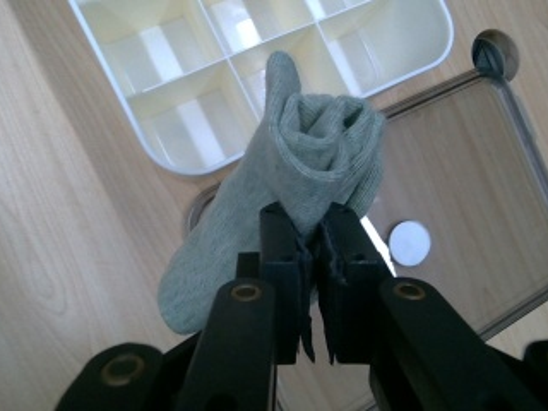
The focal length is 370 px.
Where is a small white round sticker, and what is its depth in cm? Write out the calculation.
Position in the image: (410, 240)
Opposite edges: (410, 221), (410, 266)
Span in the image = 266 - 221 = 45 px
Real span ≈ 3.5 cm
Distance = focal length * real span / span in the image = 370 * 3.5 / 45 = 28.8 cm
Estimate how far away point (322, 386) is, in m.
0.276
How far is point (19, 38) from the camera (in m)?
0.244
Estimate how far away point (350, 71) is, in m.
0.292
